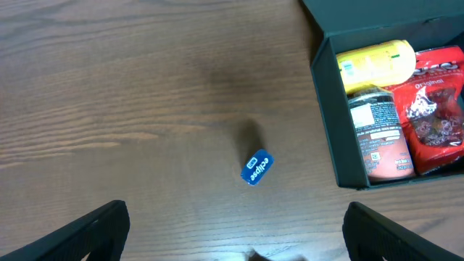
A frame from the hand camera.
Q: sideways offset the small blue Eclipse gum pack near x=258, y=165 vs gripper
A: From here, 0.027 m right.
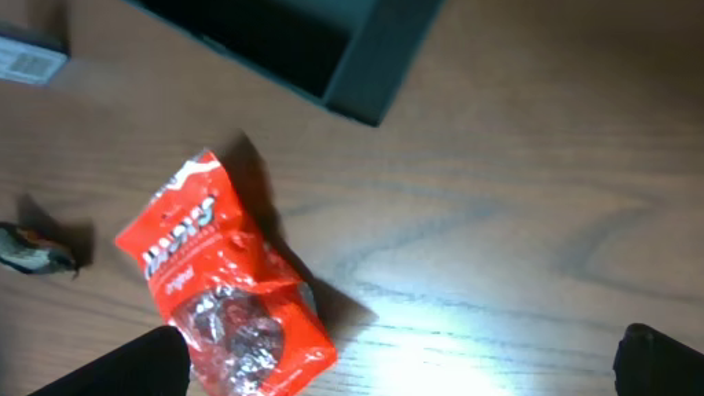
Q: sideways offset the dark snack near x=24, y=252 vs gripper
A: From here, 0.274 m left.
